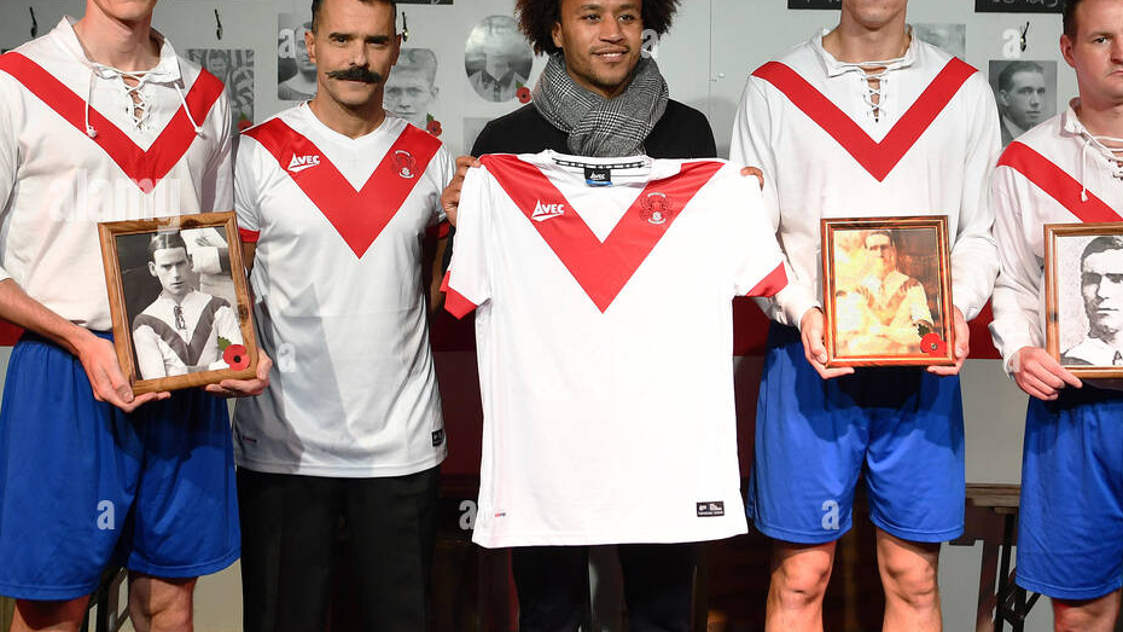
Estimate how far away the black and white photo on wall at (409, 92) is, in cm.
457.4
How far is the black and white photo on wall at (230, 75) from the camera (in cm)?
453.9
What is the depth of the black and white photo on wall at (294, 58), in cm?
456.2
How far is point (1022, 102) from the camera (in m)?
4.59
